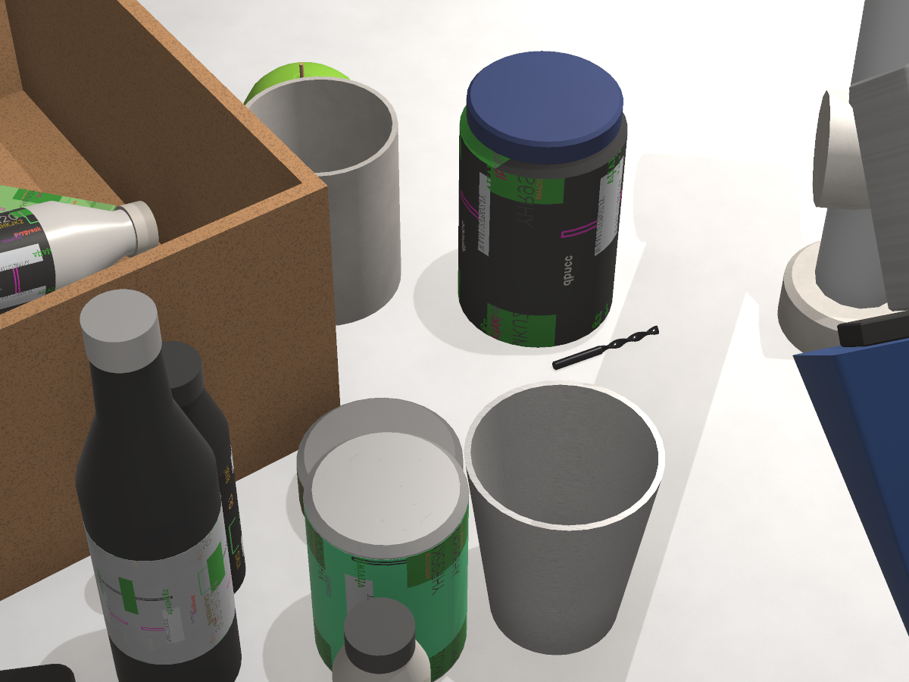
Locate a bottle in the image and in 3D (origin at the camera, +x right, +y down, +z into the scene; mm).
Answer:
(66, 245), at (-208, -51, 967)

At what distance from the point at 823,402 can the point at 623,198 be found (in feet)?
2.188

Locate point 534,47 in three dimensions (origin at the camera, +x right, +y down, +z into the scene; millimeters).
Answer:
(54, -200, 1226)

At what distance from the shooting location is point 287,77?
3.537ft

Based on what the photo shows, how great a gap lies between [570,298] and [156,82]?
25.2cm

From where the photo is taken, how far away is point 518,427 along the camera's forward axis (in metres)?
0.855

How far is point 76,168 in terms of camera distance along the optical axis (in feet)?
3.696

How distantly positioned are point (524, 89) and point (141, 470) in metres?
0.324

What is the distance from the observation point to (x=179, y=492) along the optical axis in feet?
2.456

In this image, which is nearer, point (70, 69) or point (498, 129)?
point (498, 129)

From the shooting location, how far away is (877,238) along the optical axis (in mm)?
470

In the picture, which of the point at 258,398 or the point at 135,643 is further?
the point at 258,398

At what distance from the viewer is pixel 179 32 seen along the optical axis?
1.236m

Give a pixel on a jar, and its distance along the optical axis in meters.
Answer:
(540, 198), 0.935 meters

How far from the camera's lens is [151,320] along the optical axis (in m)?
0.702

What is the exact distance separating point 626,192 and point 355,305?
7.86 inches

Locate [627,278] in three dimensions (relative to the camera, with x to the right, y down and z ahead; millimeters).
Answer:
(102, -37, 1061)

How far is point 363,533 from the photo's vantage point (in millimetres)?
783

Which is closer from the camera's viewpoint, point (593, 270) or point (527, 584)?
point (527, 584)
